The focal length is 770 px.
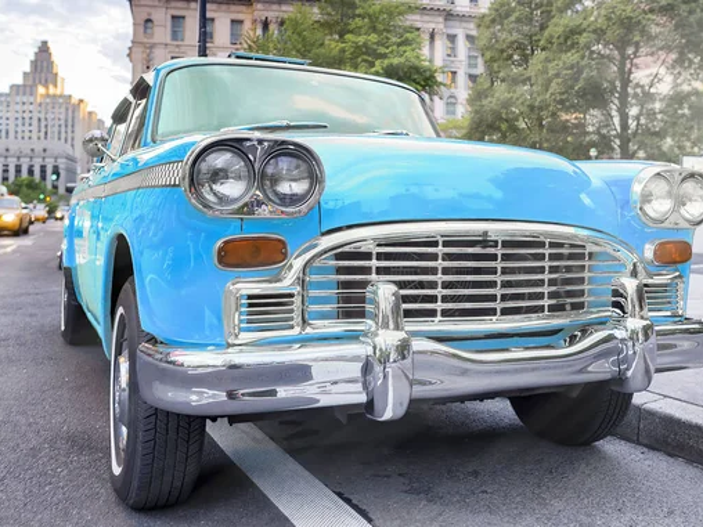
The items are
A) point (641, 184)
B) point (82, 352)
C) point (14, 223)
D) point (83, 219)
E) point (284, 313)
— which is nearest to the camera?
point (284, 313)

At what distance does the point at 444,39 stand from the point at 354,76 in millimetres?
75071

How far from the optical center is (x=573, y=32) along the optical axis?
33673 mm

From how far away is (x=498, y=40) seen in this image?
126ft

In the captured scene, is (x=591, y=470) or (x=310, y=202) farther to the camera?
(x=591, y=470)

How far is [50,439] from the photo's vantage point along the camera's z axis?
12.4 ft

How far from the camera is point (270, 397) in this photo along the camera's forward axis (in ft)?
7.65

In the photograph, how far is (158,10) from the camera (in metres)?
69.9

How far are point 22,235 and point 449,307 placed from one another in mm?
29337

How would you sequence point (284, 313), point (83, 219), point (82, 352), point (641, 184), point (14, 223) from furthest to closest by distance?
point (14, 223) > point (82, 352) > point (83, 219) > point (641, 184) > point (284, 313)

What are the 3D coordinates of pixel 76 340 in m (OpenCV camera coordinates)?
(-2.27, 0.64, 6.46)

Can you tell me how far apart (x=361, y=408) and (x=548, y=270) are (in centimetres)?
89

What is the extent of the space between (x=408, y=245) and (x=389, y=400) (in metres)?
0.56

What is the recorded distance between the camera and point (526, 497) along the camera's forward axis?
3.01m

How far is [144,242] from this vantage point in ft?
8.64

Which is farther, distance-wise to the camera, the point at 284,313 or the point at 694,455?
the point at 694,455

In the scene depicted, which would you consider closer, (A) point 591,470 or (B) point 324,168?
(B) point 324,168

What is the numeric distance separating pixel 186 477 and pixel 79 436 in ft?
4.24

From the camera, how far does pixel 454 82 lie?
245 ft

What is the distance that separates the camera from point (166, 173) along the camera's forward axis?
2.60 meters

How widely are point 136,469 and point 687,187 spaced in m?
2.43

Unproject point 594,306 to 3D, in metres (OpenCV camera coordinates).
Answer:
(0.93, 0.16, 2.95)

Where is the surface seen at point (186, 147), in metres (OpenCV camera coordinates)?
(-0.54, -0.38, 2.56)
